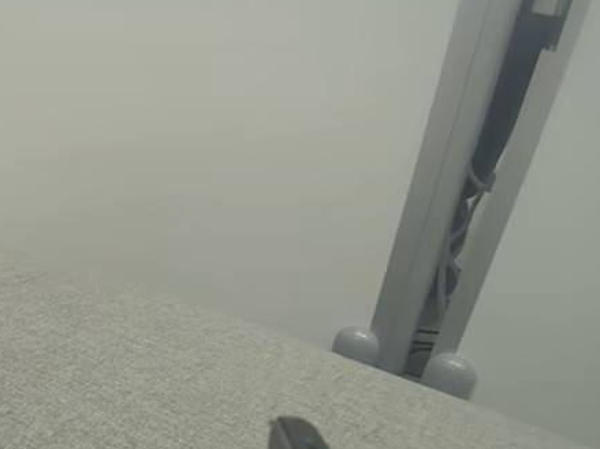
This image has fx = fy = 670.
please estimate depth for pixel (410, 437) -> It's 24.7 centimeters away.
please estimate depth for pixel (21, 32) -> It's 66.0 centimeters away.
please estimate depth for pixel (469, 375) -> It's 57.4 centimeters away.
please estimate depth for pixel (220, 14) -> It's 57.6 centimeters away.
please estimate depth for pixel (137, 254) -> It's 66.8 centimeters away.
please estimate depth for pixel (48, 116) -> It's 67.1 centimeters away.
